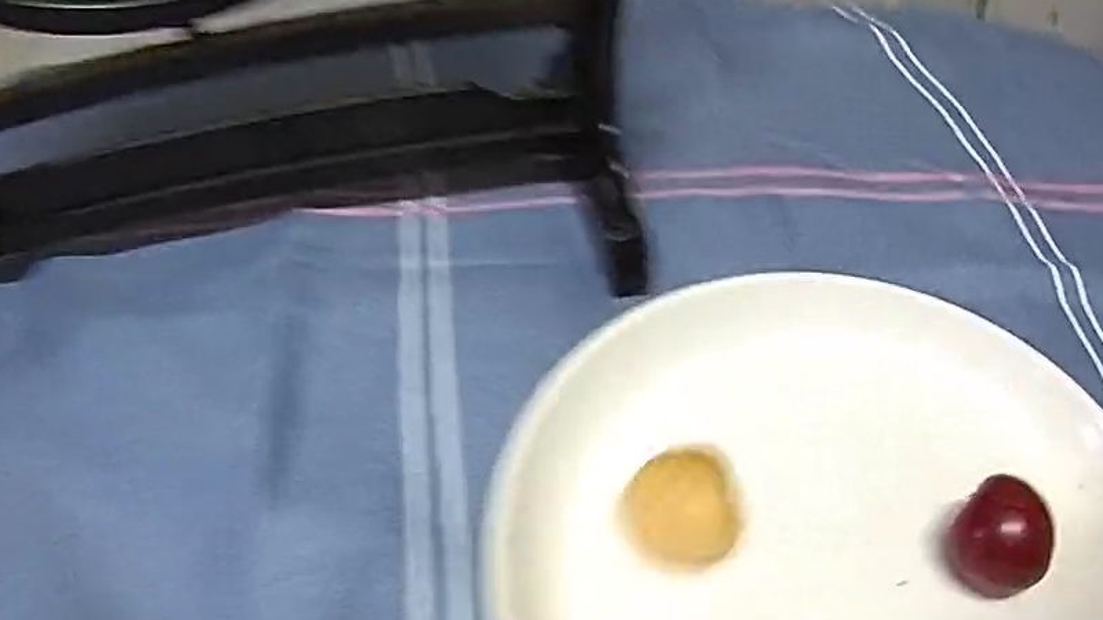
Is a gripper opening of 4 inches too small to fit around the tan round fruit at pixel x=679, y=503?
Nope.
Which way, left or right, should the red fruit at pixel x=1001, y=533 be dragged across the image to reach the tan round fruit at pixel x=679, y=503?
left
